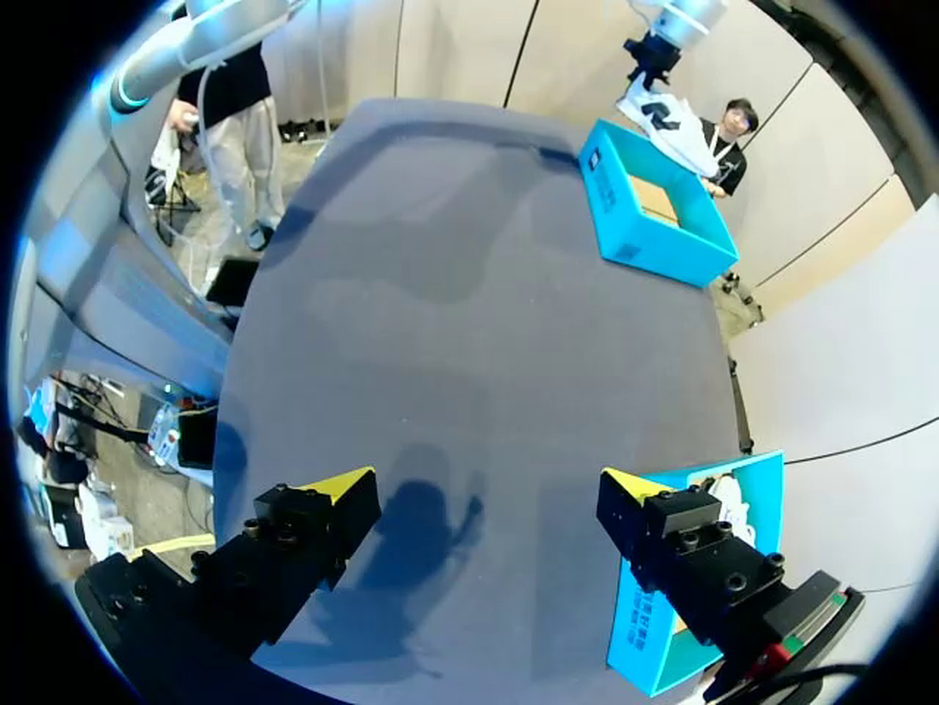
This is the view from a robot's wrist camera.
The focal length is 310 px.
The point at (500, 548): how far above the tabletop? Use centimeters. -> It's 0.0cm up.
